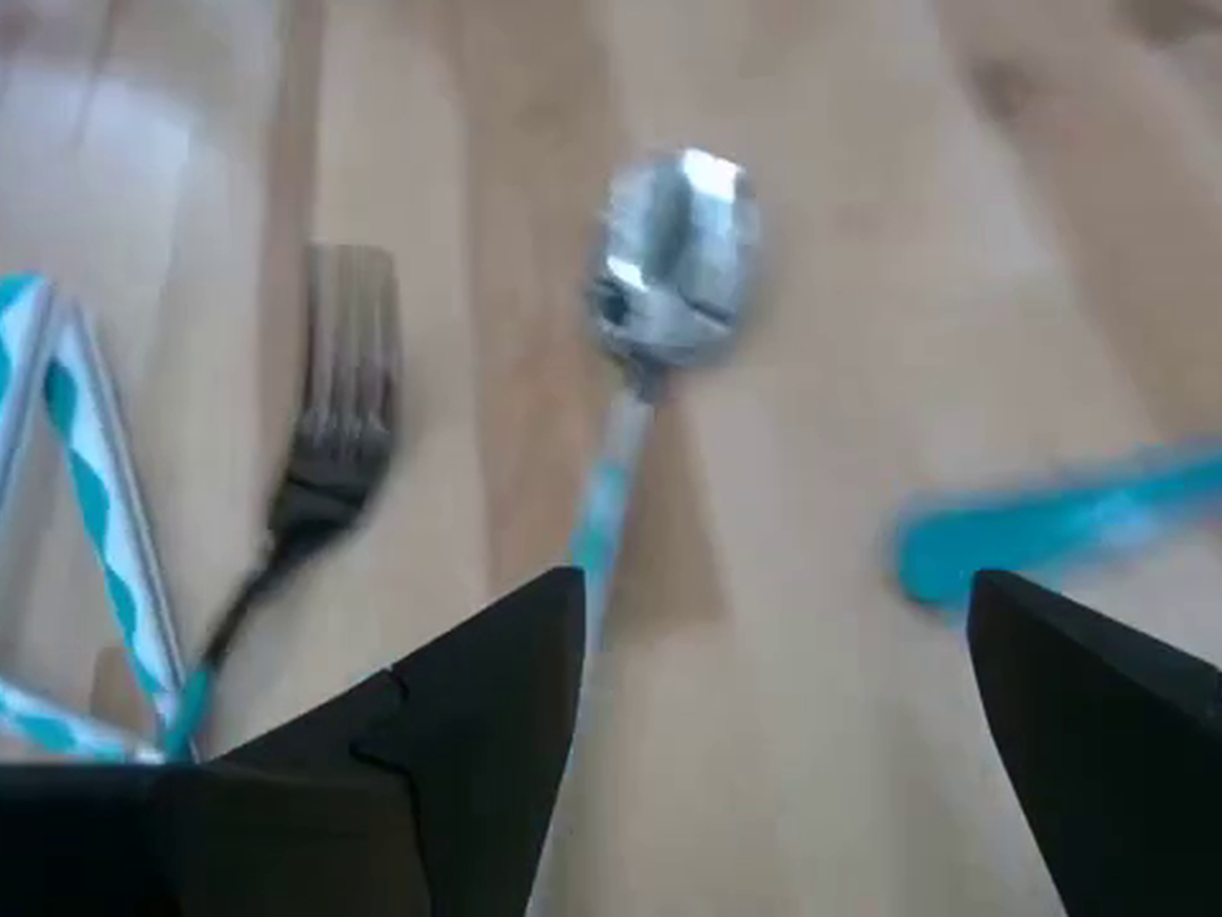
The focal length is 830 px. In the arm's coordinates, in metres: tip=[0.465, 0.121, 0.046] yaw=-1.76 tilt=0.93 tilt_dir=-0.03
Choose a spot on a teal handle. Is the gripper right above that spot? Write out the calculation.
Teal handle: at (1032, 531)
Spot straight below the gripper: (818, 694)
Offset right in the image ≈ 0.042 m
Offset up in the image ≈ 0.027 m
Image right, in the arm's axes = (cos(yaw), sin(yaw)) = (cos(-1.76), sin(-1.76)) = (-0.188, -0.982)
Image up, in the arm's axes = (-sin(yaw), cos(yaw)) = (0.982, -0.188)
Move = offset right × image right + offset up × image up = 0.042 × (-0.188, -0.982) + 0.027 × (0.982, -0.188) = (0.019, -0.046) m
New position = tip + move = (0.465, 0.121) + (0.019, -0.046) = (0.484, 0.075) m
Distance to move = √(0.019² + (-0.046)²) = 0.050 m
Lined up (within 0.02 m)? 0.050 ≥ 0.02, so no
